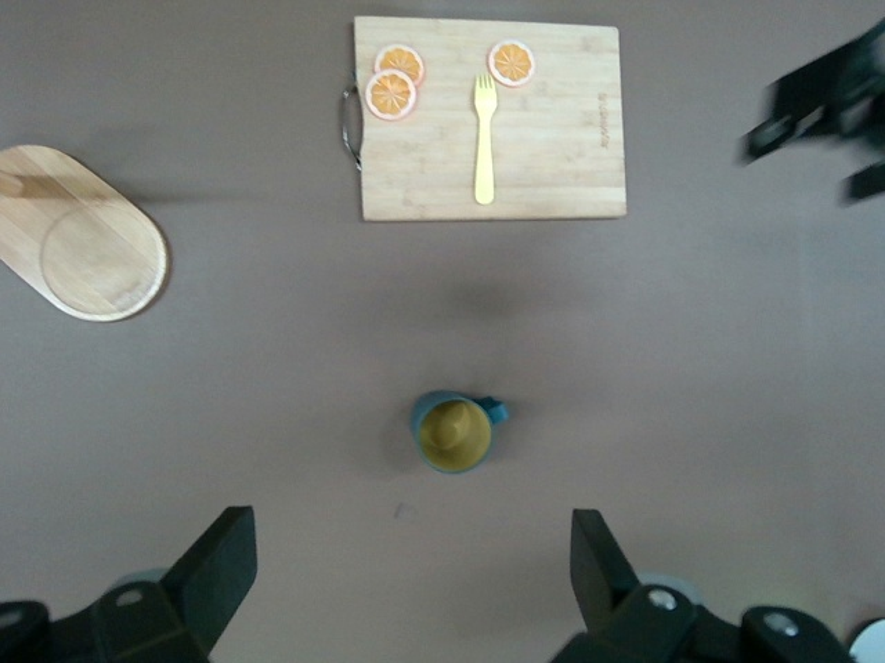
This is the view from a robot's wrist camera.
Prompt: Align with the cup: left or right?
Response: right

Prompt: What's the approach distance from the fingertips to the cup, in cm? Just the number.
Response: 44.3

